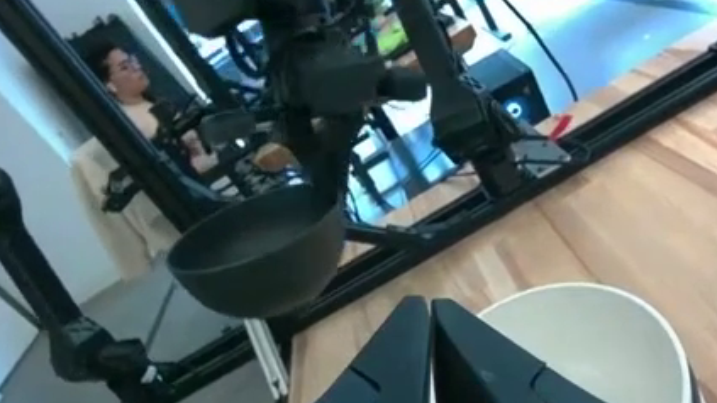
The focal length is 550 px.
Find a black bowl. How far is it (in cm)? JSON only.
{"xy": [253, 261], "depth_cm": 38.0}
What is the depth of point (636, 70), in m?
0.84
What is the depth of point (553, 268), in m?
0.59
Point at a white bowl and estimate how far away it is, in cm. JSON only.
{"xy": [585, 327], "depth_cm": 32.4}
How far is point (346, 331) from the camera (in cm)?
71.2
